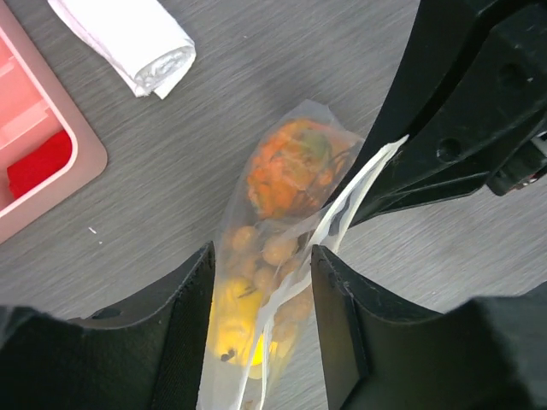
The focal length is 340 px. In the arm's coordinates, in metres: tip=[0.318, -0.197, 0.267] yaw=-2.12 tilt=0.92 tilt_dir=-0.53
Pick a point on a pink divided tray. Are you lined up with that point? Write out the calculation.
Pink divided tray: pixel (37, 107)
Where the gripper would land if lowered vertically: (273, 230)
Offset right in the image ≈ -0.279 m
Offset up in the image ≈ 0.145 m
Image right, in the arm's axes = (cos(yaw), sin(yaw)) = (cos(-2.12), sin(-2.12)) = (-0.522, -0.853)
Image up, in the arm's axes = (-sin(yaw), cos(yaw)) = (0.853, -0.522)
Move = offset right × image right + offset up × image up = -0.279 × (-0.522, -0.853) + 0.145 × (0.853, -0.522) = (0.269, 0.162) m
New position = tip + move = (0.318, -0.197) + (0.269, 0.162) = (0.587, -0.035) m
Length of the move = √(0.269² + 0.162²) = 0.314 m
Lined up (within 0.02 m)? 0.314 ≥ 0.02, so no
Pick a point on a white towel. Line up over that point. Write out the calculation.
White towel: pixel (133, 33)
Where the gripper would land if lowered vertically: (273, 230)
Offset right in the image ≈ -0.141 m
Offset up in the image ≈ 0.202 m
Image right, in the arm's axes = (cos(yaw), sin(yaw)) = (cos(-2.12), sin(-2.12)) = (-0.522, -0.853)
Image up, in the arm's axes = (-sin(yaw), cos(yaw)) = (0.853, -0.522)
Move = offset right × image right + offset up × image up = -0.141 × (-0.522, -0.853) + 0.202 × (0.853, -0.522) = (0.246, 0.015) m
New position = tip + move = (0.318, -0.197) + (0.246, 0.015) = (0.564, -0.182) m
Length of the move = √(0.246² + 0.015²) = 0.246 m
Already lined up (within 0.02 m)? 0.246 ≥ 0.02, so no
